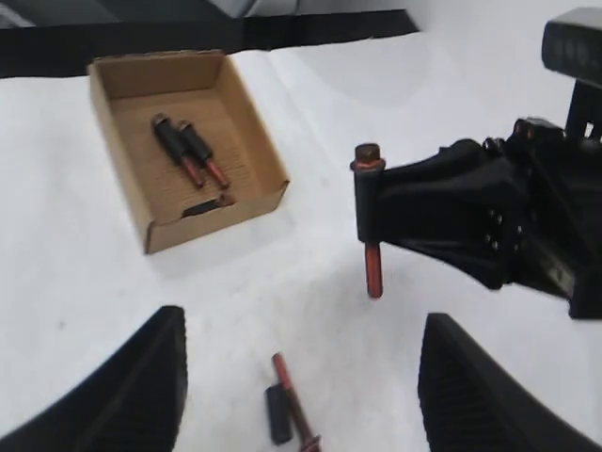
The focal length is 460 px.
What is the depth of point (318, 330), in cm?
41.5
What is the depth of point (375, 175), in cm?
25.4
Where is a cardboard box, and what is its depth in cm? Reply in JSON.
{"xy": [217, 215], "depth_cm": 40.4}
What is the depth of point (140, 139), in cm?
44.5
